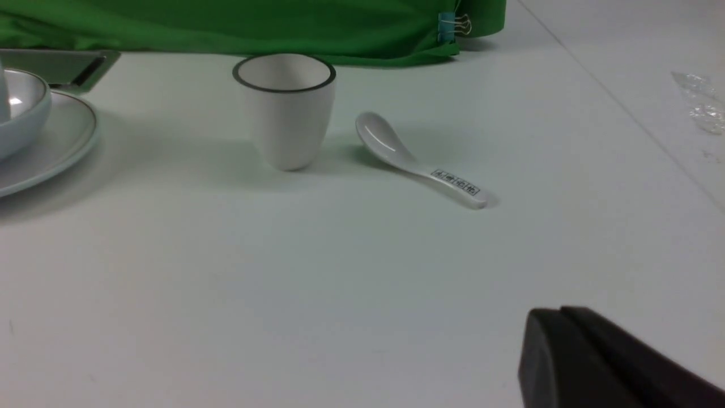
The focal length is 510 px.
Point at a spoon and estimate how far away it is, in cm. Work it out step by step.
Pixel: (381, 140)
Edge pixels: (356, 120), (476, 208)
Apparent span = sqrt((476 - 356)**2 + (208 - 120)**2) = 149 px
Physical span ~ 12.7 cm
Depth = focal length * physical span / apparent span = 510 * 12.7 / 149 = 43.5 cm
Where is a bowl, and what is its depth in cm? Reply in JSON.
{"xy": [29, 89], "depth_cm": 41.1}
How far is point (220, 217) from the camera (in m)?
0.37
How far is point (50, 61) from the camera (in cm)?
55.8
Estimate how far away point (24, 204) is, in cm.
36.5
